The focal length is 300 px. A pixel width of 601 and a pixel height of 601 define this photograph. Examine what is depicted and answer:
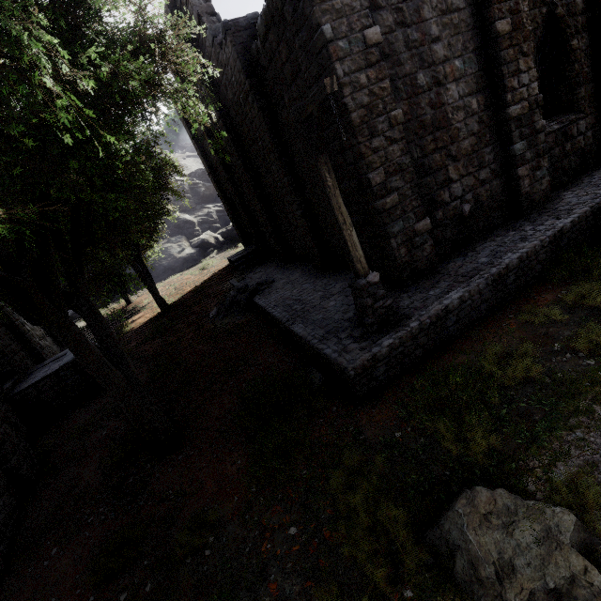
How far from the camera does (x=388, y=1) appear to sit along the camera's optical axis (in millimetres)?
6738

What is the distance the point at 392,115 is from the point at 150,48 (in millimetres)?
5860

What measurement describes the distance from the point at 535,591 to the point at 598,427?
2.33 metres

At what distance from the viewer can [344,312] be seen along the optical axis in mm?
8453

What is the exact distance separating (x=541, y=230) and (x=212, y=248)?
2893cm

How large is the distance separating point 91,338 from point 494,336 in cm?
2102

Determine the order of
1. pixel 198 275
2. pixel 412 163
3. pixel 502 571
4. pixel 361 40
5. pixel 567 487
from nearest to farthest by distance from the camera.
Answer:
pixel 502 571 < pixel 567 487 < pixel 361 40 < pixel 412 163 < pixel 198 275

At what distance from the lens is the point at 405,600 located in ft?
10.3

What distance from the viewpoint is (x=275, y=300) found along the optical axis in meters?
12.0

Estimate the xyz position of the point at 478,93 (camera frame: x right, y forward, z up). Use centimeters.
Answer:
(480, 811, 559)

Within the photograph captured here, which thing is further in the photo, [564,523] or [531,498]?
[531,498]

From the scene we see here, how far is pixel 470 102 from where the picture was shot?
807cm

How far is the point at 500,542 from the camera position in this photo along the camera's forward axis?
3092mm

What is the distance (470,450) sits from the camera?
4.22 meters

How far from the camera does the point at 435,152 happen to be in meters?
7.98

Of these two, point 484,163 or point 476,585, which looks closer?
point 476,585

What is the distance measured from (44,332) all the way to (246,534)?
20525 mm

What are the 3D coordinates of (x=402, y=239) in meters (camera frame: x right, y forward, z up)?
(2.64, 7.79, 1.57)

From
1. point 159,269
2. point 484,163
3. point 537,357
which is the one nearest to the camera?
point 537,357

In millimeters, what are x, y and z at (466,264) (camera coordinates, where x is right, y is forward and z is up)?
(4402, 7980, 960)

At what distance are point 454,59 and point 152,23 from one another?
24.2ft

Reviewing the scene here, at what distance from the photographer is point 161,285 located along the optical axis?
2616 cm

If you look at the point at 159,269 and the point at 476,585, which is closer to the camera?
the point at 476,585
